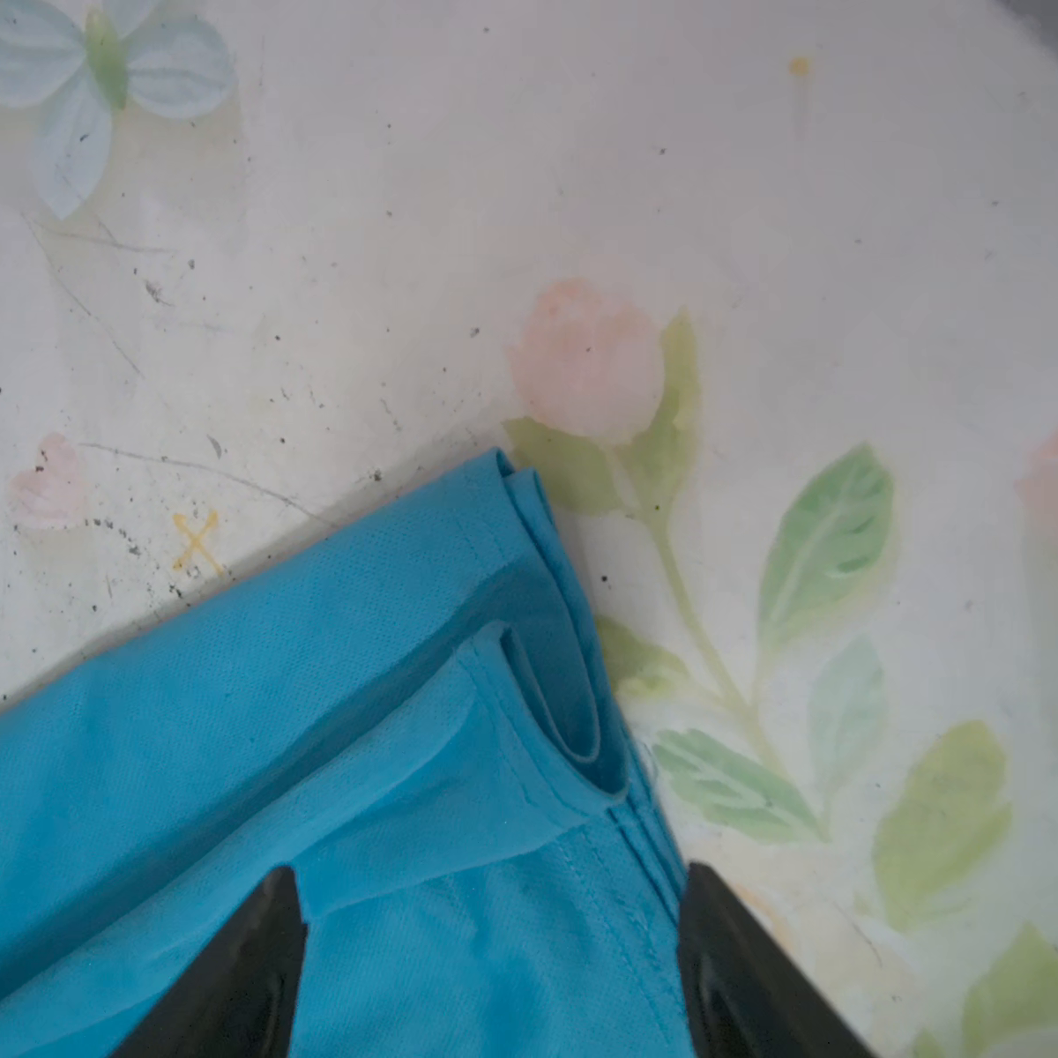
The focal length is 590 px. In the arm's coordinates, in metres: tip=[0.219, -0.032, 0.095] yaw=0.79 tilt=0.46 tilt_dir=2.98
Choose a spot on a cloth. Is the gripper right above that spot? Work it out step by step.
Cloth: at (367, 721)
Spot straight below the gripper: (554, 728)
Gap right in the picture ≈ -0.062 m
Gap up in the picture ≈ -0.006 m
Picture right, in the arm's axes = (cos(yaw), sin(yaw)) = (cos(0.79), sin(0.79)) = (0.704, 0.710)
Picture up, in the arm's axes = (-sin(yaw), cos(yaw)) = (-0.710, 0.704)
Move = gap right × picture right + gap up × picture up = -0.062 × (0.704, 0.710) + (-0.006) × (-0.710, 0.704) = (-0.039, -0.048) m
Target = tip + move = (0.219, -0.032) + (-0.039, -0.048) = (0.180, -0.080) m
Distance to move = √((-0.039)² + (-0.048)²) = 0.062 m
Lined up (within 0.02 m)? 0.062 ≥ 0.02, so no
